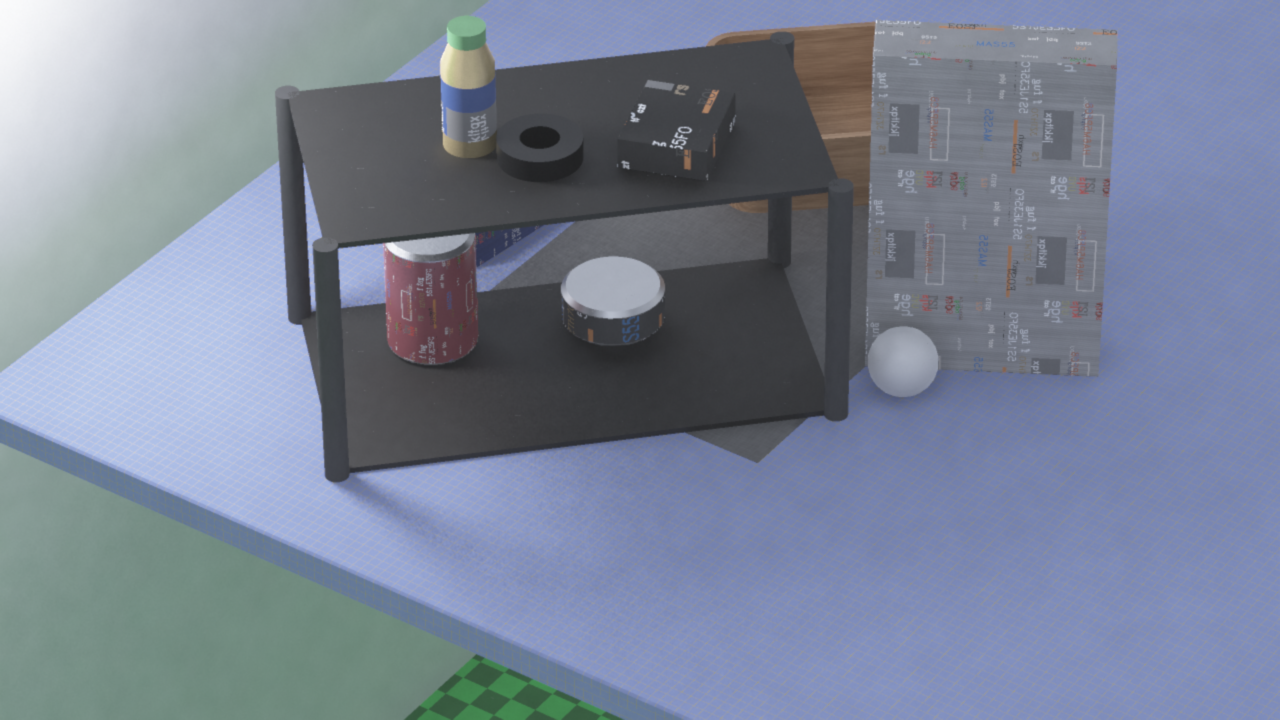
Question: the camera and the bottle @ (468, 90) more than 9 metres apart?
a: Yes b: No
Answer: b

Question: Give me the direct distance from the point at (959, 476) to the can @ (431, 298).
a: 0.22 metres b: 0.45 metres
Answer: b

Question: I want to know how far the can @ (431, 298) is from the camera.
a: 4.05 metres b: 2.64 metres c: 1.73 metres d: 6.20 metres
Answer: a

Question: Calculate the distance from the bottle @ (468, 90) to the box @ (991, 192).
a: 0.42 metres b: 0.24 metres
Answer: a

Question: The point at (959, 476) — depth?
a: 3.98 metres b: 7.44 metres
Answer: a

